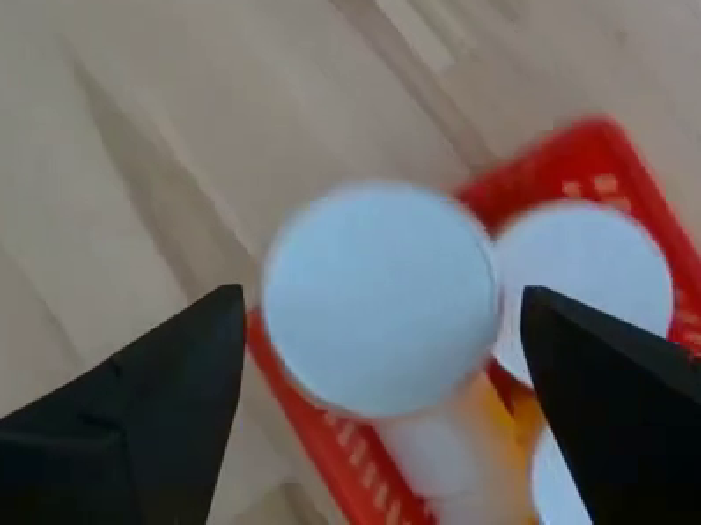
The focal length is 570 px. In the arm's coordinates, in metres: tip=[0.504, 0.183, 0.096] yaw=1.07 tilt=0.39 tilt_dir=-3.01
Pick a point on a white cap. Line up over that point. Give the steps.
White cap: pixel (379, 300)
Where the gripper would land: (389, 307)
Error right in the picture ≈ -0.001 m
Error up in the picture ≈ 0.002 m
Picture right, in the arm's axes = (cos(yaw), sin(yaw)) = (cos(1.07), sin(1.07)) = (0.480, 0.877)
Picture up, in the arm's axes = (-sin(yaw), cos(yaw)) = (-0.877, 0.480)
Move = error right × picture right + error up × picture up = -0.001 × (0.480, 0.877) + 0.002 × (-0.877, 0.480) = (-0.002, 0.000) m
New position = tip + move = (0.504, 0.183) + (-0.002, 0.000) = (0.502, 0.183) m
Length of the move = √((-0.002)² + 0.000²) = 0.002 m
Lined up already (within 0.02 m)? 0.002 < 0.02, so yes
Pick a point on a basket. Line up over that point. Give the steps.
Basket: pixel (610, 171)
Where the gripper would land: (389, 307)
Error right in the picture ≈ 0.049 m
Error up in the picture ≈ 0.027 m
Picture right, in the arm's axes = (cos(yaw), sin(yaw)) = (cos(1.07), sin(1.07)) = (0.480, 0.877)
Picture up, in the arm's axes = (-sin(yaw), cos(yaw)) = (-0.877, 0.480)
Move = error right × picture right + error up × picture up = 0.049 × (0.480, 0.877) + 0.027 × (-0.877, 0.480) = (0.000, 0.056) m
New position = tip + move = (0.504, 0.183) + (0.000, 0.056) = (0.504, 0.239) m
Length of the move = √(0.000² + 0.056²) = 0.056 m
Lined up already (within 0.02 m)? 0.056 ≥ 0.02, so no
